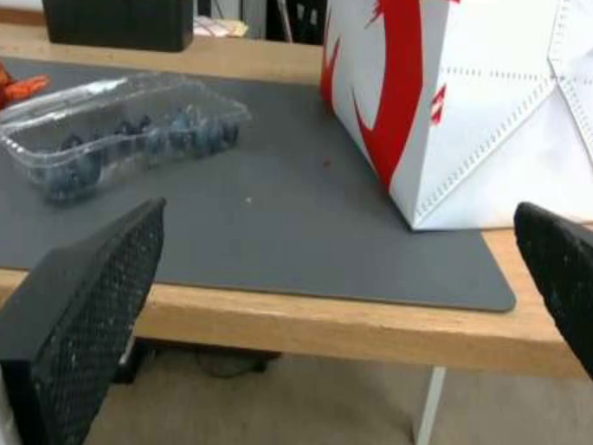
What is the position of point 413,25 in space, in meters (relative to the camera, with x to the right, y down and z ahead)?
(0.085, -0.107, 0.298)

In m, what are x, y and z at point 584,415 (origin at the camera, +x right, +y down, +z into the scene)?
(0.884, 0.443, 1.290)

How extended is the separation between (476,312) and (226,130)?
0.26m

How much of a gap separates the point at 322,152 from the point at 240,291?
0.20 m

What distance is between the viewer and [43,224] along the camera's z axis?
301mm

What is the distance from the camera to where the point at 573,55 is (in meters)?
0.29

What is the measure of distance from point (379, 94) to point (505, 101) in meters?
0.10

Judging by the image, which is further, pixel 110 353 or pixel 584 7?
pixel 584 7

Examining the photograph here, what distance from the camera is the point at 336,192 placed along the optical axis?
1.203ft

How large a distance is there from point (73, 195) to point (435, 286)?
0.894 feet

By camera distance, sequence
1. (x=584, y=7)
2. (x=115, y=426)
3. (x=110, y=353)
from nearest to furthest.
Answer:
(x=110, y=353) → (x=584, y=7) → (x=115, y=426)

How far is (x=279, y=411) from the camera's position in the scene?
1.20m

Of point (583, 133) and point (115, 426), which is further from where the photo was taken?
point (115, 426)

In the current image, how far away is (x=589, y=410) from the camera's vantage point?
131.0 cm

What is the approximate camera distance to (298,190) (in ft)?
1.21

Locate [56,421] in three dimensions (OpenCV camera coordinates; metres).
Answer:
(-0.040, 0.025, 0.072)

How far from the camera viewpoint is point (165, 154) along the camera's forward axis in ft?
1.25

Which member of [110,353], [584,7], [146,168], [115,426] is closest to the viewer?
[110,353]

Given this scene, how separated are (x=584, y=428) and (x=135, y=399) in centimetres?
131.3

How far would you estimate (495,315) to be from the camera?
0.26 meters

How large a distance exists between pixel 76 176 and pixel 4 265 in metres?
0.07

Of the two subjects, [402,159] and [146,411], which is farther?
[146,411]

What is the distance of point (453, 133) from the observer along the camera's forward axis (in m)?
0.30
